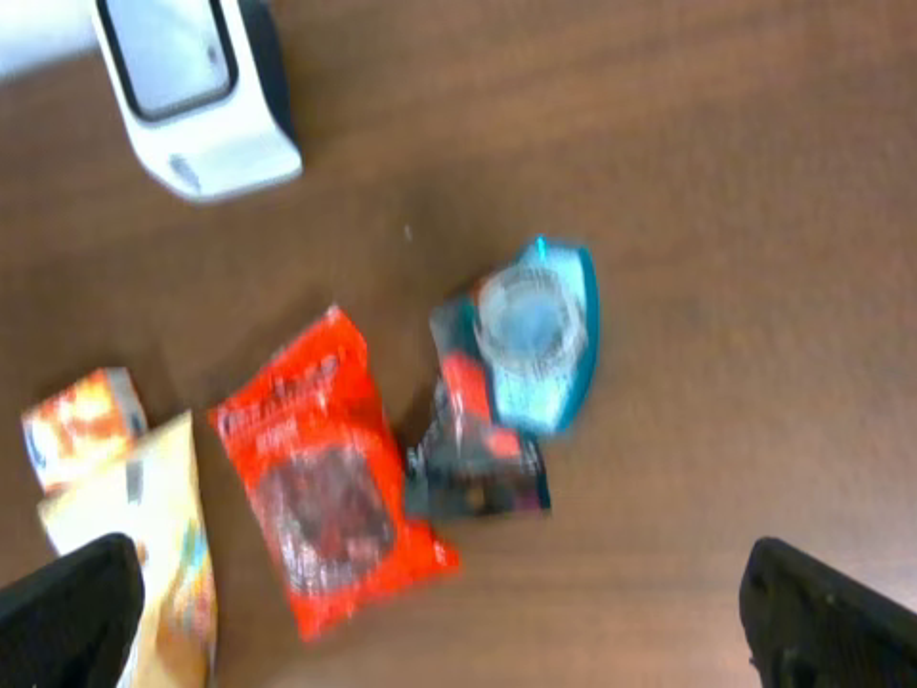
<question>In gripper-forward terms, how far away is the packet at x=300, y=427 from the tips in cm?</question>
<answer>22.0 cm.</answer>
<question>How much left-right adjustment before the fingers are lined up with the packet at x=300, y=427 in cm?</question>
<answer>7.7 cm to the left.</answer>
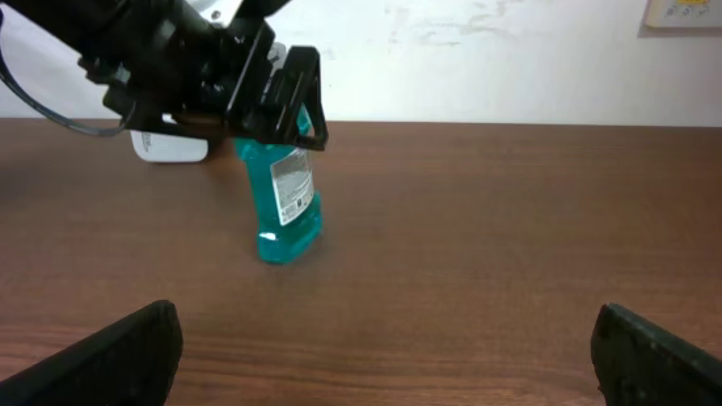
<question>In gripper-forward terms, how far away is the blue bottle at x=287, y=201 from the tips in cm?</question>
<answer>22.2 cm.</answer>
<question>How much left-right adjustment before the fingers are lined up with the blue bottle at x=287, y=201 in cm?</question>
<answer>7.7 cm to the left.</answer>
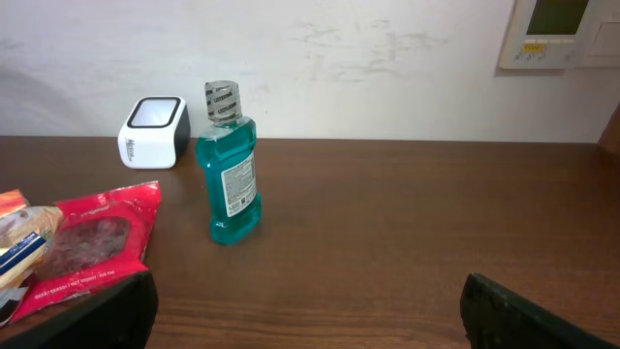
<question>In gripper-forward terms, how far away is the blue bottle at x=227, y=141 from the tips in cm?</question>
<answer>21.4 cm.</answer>
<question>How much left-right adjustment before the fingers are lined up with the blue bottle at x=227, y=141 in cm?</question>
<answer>7.8 cm to the left.</answer>
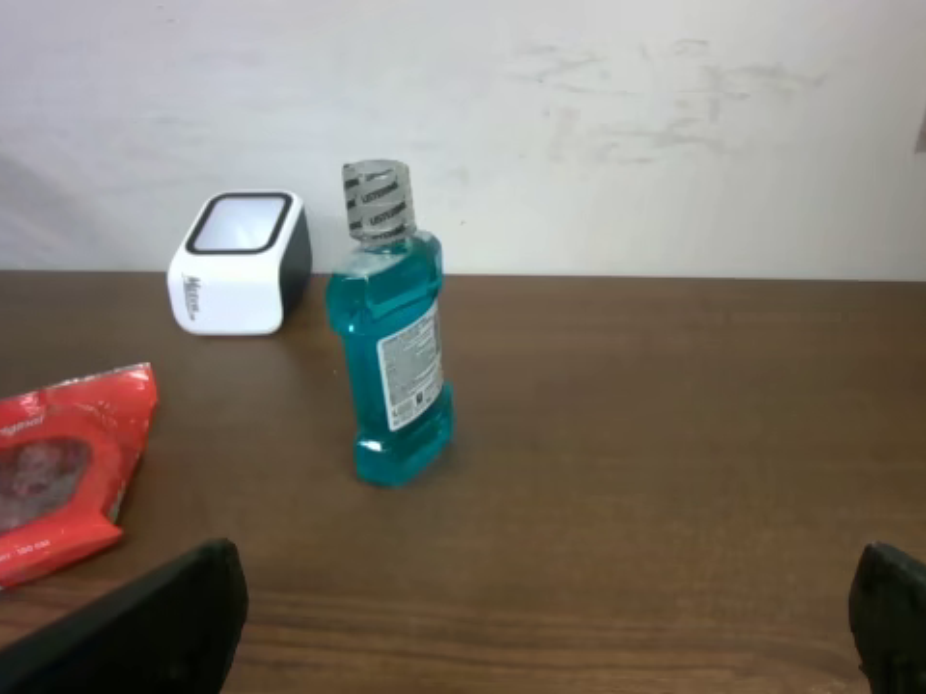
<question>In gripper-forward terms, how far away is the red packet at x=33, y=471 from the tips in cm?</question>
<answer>23.0 cm.</answer>
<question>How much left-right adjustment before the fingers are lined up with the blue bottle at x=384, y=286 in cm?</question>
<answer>7.8 cm to the left.</answer>
